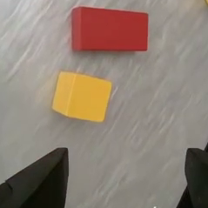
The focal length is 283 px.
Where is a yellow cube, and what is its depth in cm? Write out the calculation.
Pixel: (83, 96)
Edge pixels: (54, 90), (108, 103)
Size in the image = sqrt((108 - 54)^2 + (103 - 90)^2) = 56 px
Real size ≈ 4.0 cm
Distance from the camera = focal length * real size / size in the image = 283 * 4.0 / 56 = 20.2 cm
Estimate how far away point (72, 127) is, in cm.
22.7
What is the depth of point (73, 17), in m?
0.20
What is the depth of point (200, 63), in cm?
28.0
